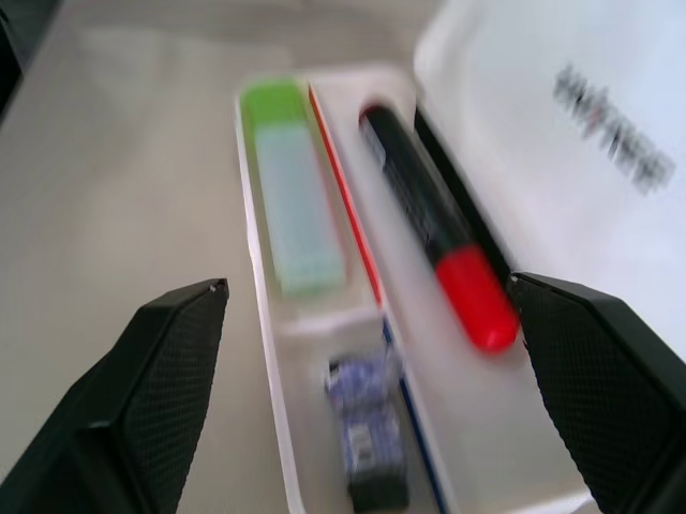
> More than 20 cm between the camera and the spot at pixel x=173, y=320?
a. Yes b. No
b.
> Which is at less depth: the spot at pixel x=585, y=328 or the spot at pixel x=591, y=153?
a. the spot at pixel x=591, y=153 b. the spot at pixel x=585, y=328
b.
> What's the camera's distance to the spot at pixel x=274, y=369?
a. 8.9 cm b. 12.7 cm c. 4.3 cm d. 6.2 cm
b.
